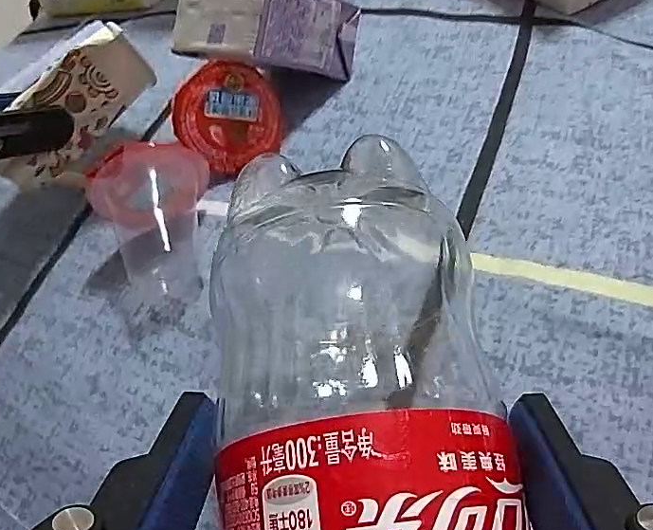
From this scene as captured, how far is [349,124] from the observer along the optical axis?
244 millimetres

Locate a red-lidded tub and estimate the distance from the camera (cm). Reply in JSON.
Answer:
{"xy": [229, 107], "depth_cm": 22.8}

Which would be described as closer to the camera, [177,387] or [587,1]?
[177,387]

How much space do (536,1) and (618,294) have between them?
19.2cm

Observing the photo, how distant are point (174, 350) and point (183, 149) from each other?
7.5 centimetres

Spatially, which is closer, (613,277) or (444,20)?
(613,277)

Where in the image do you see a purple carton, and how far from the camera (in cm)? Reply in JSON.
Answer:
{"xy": [267, 22], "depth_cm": 21.1}

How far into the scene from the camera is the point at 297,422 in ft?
0.319

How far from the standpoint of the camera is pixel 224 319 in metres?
0.125

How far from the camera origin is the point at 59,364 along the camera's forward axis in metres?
0.198

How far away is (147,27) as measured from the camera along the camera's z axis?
1.173ft

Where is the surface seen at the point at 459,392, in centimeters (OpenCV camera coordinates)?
(2.3, 2.3, 10.1)

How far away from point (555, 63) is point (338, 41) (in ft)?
0.328

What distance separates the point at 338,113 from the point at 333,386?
0.565ft

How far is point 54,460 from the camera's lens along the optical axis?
0.173 m

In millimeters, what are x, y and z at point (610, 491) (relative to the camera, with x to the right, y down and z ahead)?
(45, 36, 80)

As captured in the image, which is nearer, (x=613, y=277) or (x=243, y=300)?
(x=243, y=300)

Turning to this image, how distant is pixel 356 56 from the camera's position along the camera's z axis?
0.278 m

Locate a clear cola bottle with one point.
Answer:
(343, 297)

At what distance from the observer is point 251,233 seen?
130 millimetres
